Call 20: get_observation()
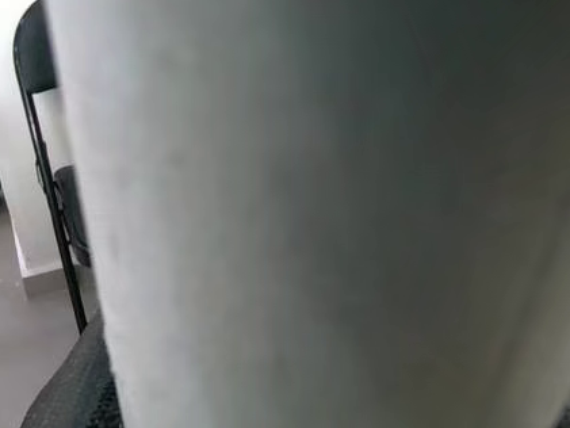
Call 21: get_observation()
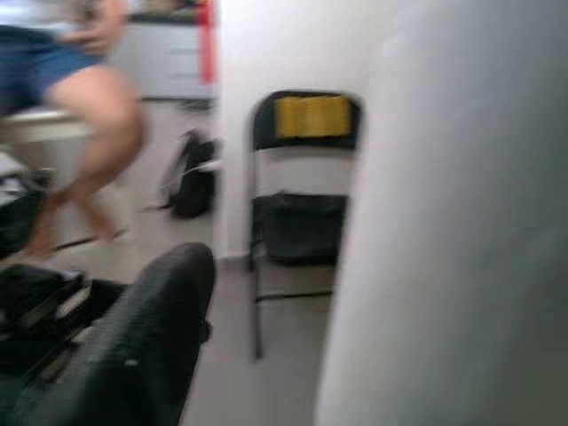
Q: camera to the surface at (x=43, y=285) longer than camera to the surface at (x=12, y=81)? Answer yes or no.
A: no
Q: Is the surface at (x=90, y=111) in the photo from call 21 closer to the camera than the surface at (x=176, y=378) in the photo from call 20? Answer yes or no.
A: no
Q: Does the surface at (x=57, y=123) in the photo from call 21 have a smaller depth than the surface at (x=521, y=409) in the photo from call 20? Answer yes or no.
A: no
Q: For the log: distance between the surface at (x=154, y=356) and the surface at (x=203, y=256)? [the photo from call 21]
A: 2.8 centimeters
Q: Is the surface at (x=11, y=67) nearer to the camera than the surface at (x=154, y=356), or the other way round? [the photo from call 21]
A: the surface at (x=154, y=356)
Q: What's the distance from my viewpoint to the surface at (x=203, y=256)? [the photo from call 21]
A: 8.8 centimeters
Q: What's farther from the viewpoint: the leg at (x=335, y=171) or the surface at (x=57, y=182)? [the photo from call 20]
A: the surface at (x=57, y=182)
